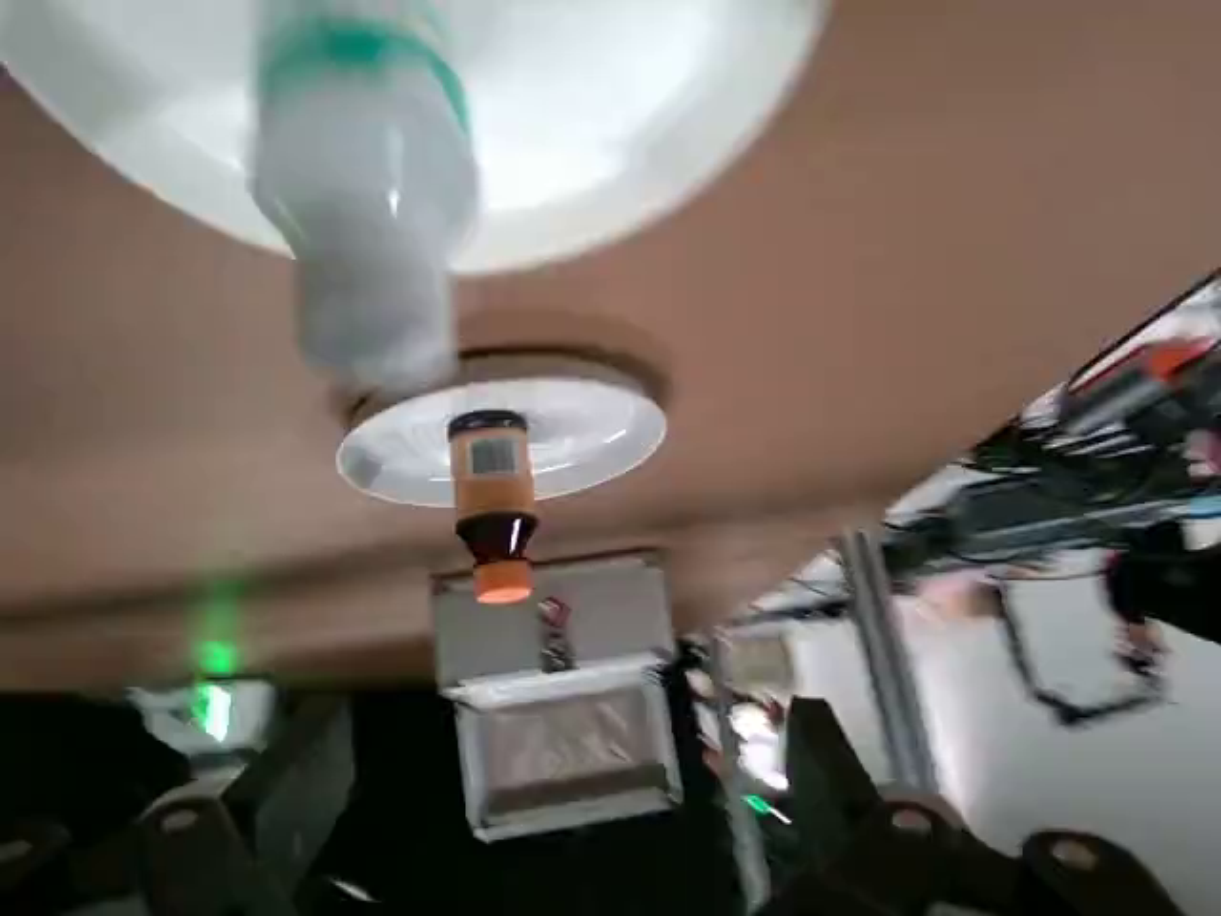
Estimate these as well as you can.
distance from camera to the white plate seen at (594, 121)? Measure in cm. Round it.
Relative to the camera, the white plate seen at (594, 121) sits at a depth of 22cm.
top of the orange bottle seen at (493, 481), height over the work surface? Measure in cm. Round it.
Measured up from the work surface, the highest point of the orange bottle seen at (493, 481) is at 10cm.
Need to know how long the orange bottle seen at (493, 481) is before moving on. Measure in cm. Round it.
Physically, the orange bottle seen at (493, 481) is about 10cm in length.
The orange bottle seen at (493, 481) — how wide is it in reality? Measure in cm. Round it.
The physical width of the orange bottle seen at (493, 481) comes out to 4cm.
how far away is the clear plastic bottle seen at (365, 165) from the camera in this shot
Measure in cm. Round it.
Measured from the camera, the clear plastic bottle seen at (365, 165) is 16cm away.
